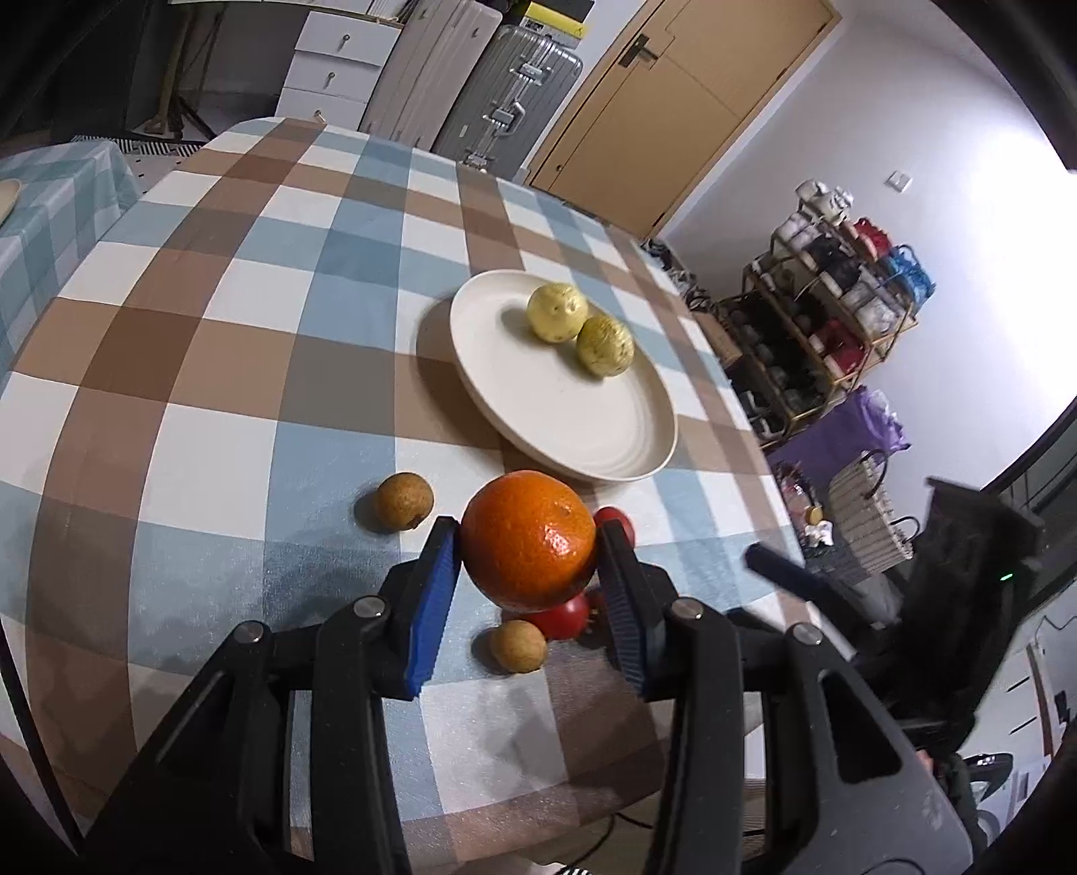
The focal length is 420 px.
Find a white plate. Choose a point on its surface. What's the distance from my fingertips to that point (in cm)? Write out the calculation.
Where the fingertips would meet: pixel (526, 531), depth ~ 13.1 cm
White plate: pixel (611, 429), depth ~ 31.5 cm
Forward = object depth - fingertip depth = 31.5 - 13.1 = 18.4 cm
Right of the fingertips ~ 6.5 cm
Down from the fingertips ~ -3.0 cm
Straight-line distance = sqrt(forward**2 + right**2 + down**2) = sqrt(18.4**2 + 6.5**2 + (-3.0)**2) = 19.7 cm
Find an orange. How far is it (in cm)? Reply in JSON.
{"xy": [525, 527], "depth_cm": 9.8}
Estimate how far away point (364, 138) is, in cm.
42.8
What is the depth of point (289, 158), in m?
0.323
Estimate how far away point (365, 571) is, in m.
0.170
